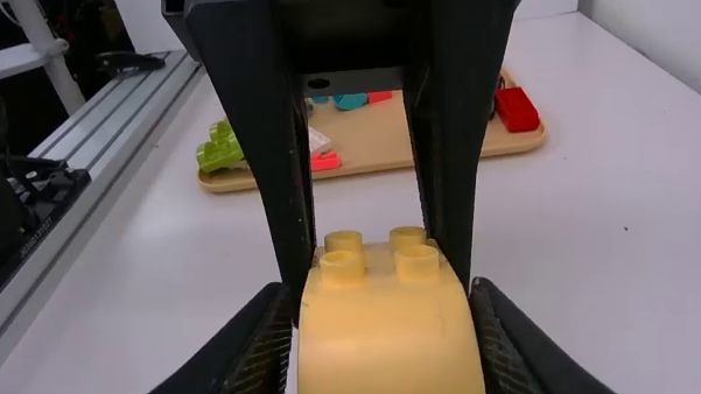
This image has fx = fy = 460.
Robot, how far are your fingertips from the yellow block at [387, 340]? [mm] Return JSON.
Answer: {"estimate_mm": 15}
